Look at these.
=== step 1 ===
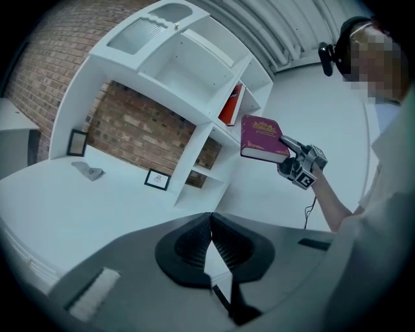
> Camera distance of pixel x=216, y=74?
481 millimetres
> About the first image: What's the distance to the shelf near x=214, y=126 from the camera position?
479 millimetres
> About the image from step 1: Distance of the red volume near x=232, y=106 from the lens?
477 millimetres
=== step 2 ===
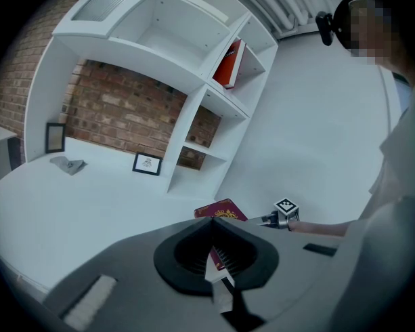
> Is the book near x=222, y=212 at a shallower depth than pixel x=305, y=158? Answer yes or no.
yes
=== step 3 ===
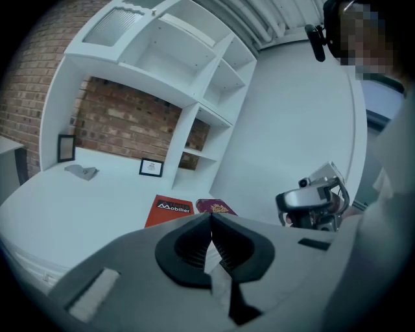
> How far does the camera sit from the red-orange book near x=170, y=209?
343 millimetres
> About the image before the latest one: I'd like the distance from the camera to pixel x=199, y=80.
332 millimetres
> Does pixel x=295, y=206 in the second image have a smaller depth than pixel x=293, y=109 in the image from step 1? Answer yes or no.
yes
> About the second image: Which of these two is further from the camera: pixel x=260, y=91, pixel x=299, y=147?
pixel x=299, y=147
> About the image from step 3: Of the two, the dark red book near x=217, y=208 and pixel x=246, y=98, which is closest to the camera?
the dark red book near x=217, y=208
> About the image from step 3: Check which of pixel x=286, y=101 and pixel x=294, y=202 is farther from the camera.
pixel x=286, y=101
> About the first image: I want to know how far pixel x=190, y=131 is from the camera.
731 millimetres
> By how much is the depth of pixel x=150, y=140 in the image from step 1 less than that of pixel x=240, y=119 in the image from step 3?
381 millimetres
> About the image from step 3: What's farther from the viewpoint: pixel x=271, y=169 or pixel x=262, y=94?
pixel x=262, y=94
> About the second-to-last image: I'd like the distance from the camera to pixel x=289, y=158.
587 millimetres
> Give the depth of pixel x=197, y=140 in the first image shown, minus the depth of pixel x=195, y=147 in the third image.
-331 millimetres
